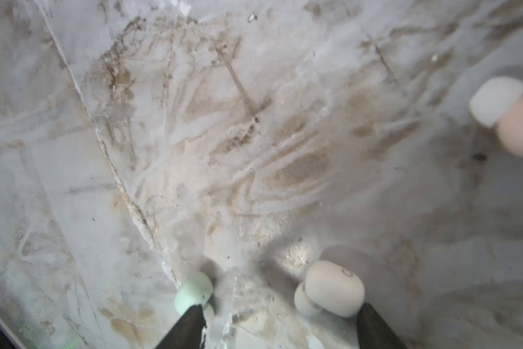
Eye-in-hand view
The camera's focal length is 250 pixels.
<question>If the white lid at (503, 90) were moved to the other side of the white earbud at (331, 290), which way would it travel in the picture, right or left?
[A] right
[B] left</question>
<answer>B</answer>
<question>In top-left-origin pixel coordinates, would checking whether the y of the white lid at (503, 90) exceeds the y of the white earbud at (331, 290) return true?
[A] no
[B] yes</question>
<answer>A</answer>
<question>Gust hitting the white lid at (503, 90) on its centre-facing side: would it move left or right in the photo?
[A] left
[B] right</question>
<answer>B</answer>
